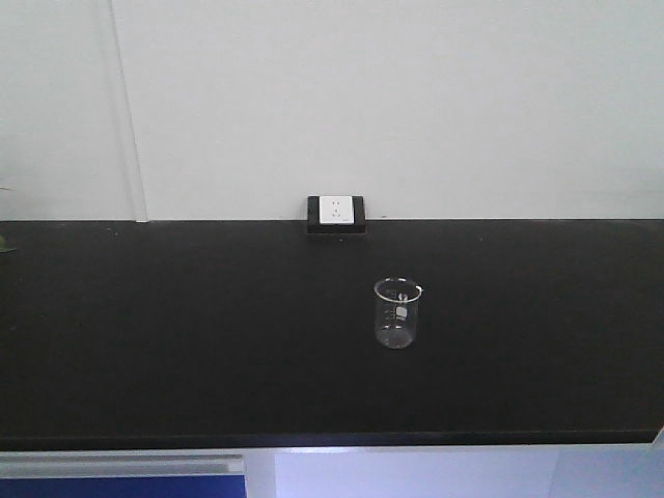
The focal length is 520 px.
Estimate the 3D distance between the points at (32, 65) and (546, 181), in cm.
129.6
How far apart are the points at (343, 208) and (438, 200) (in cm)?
25.1
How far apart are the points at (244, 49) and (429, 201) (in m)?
0.59
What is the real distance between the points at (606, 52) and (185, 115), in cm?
101.2
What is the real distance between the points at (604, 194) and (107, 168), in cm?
129.7
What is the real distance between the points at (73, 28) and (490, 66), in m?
0.97
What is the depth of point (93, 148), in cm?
129.7
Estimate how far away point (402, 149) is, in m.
1.30
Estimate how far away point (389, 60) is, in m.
1.21
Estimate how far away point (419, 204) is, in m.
1.35
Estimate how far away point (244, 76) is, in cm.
121.9
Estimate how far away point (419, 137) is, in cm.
128.8
